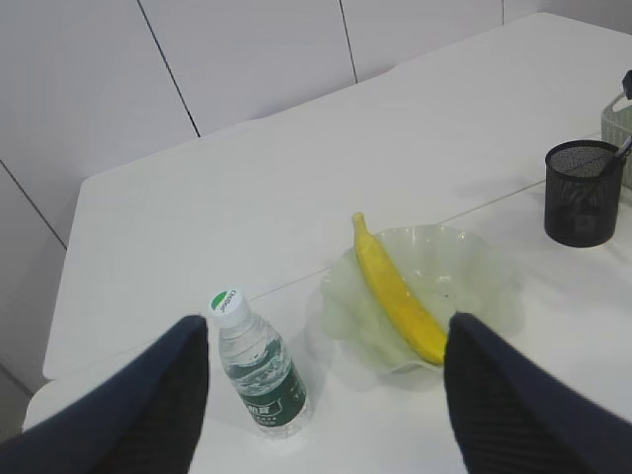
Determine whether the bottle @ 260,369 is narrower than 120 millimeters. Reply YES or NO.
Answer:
YES
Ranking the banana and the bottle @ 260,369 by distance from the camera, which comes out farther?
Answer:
the banana
